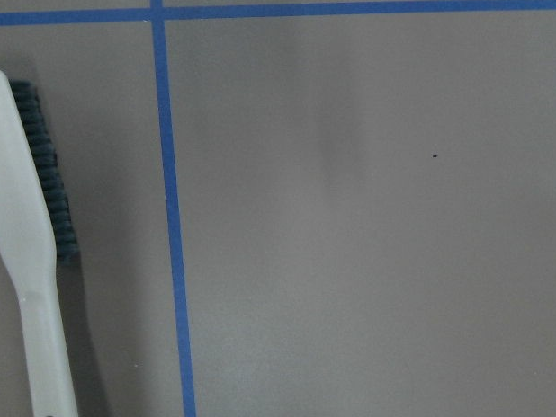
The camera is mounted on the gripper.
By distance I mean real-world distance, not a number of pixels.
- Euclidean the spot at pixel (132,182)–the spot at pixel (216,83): 10.8 cm
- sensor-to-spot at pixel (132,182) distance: 34.3 cm
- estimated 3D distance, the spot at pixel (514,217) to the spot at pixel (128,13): 37.9 cm
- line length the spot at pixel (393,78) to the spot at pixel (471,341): 24.9 cm
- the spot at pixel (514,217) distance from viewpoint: 38.0 cm
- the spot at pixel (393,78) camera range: 36.3 cm
